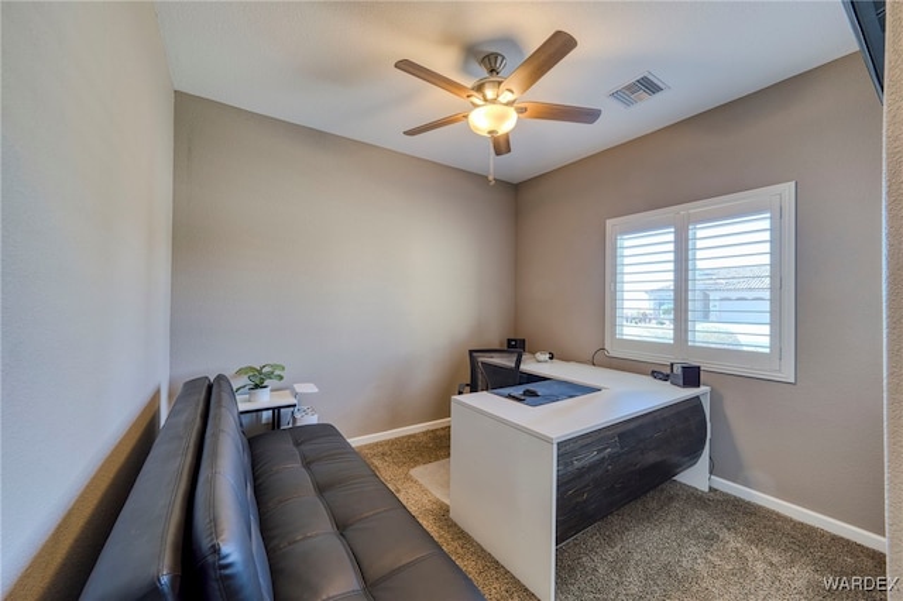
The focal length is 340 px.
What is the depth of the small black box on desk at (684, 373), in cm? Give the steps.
Opposite edges: (668, 375), (700, 375)
Real size ~ 21.7 cm
Size in pixels = 700 - 668 = 32 px
Depth = focal length * real size / size in pixels = 340 * 21.7 / 32 = 230.6 cm
